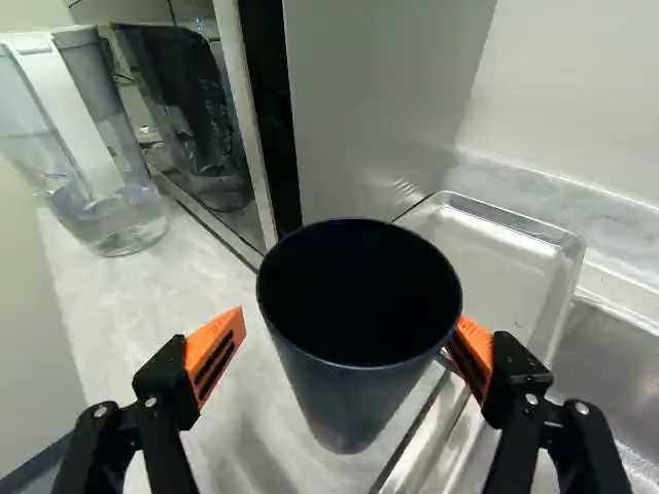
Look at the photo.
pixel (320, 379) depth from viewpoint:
0.088m.
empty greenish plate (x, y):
Not found.
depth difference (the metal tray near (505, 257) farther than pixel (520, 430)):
0.282m.
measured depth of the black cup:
0.094m.
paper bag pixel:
Not in frame.
